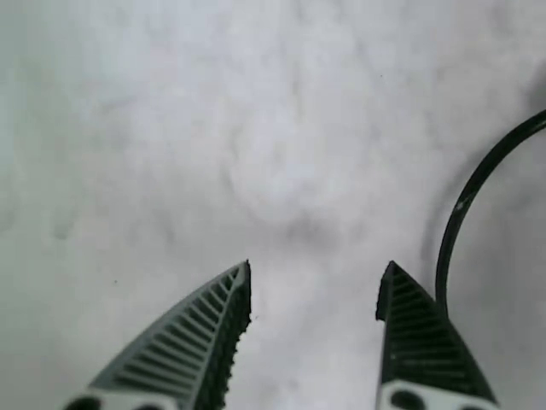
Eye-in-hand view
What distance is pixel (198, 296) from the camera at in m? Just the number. 0.108
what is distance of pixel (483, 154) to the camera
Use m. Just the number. 0.122
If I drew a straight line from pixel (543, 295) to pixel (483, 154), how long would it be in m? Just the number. 0.053
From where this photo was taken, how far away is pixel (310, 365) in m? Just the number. 0.140
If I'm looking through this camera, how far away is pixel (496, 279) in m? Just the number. 0.130
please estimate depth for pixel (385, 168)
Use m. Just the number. 0.125
